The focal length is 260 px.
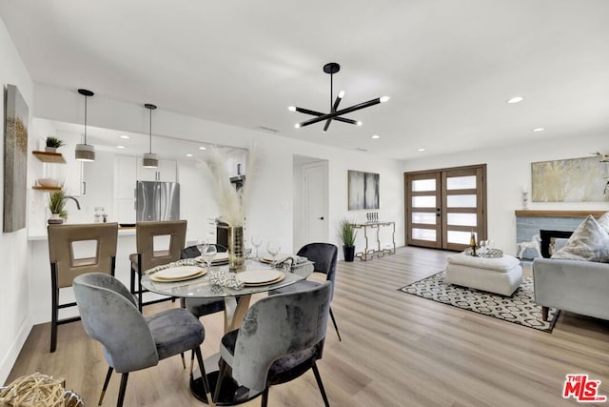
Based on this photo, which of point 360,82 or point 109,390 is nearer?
point 109,390

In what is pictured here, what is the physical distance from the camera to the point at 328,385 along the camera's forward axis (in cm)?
177

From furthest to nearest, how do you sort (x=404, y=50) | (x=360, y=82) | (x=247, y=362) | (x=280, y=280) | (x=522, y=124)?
1. (x=522, y=124)
2. (x=360, y=82)
3. (x=404, y=50)
4. (x=280, y=280)
5. (x=247, y=362)

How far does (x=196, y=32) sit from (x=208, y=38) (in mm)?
93

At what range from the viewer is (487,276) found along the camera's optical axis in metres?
3.45

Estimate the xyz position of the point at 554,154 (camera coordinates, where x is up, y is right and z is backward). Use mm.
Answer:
(946, 4871, -5156)

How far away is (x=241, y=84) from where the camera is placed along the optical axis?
2.73 meters

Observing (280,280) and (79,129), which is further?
(79,129)

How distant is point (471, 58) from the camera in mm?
2258

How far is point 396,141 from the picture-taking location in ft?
17.1

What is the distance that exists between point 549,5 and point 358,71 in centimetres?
131

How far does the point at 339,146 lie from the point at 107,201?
15.4 ft

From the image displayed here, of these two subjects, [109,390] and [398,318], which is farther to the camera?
[398,318]

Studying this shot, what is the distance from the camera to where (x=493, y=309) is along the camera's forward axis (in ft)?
9.82

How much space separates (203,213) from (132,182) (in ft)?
5.20

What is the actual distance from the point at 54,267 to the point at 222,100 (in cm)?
229

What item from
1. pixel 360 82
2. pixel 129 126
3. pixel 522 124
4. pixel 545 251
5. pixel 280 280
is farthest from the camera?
pixel 545 251

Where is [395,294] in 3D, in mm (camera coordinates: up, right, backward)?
(-1211, 1218, -3543)

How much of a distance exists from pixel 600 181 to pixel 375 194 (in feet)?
13.1

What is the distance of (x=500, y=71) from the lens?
2465mm

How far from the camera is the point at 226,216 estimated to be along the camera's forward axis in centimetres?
178

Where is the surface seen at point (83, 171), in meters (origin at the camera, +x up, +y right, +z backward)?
(0.55, -3.76, -4.49)

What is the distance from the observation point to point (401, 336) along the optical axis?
2416 millimetres
